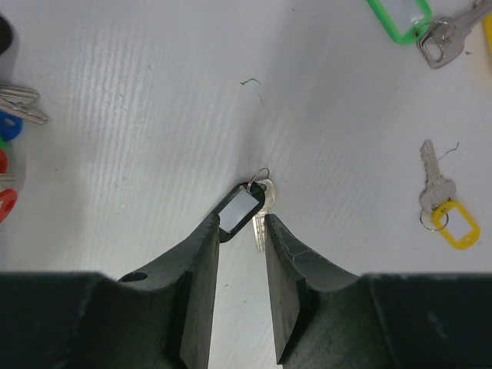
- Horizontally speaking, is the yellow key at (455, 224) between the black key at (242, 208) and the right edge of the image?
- Yes
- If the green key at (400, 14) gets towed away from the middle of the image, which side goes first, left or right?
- Right
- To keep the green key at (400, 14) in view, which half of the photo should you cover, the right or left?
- Left
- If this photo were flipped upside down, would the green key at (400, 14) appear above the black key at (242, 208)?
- No
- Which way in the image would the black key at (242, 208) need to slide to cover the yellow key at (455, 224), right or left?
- Right
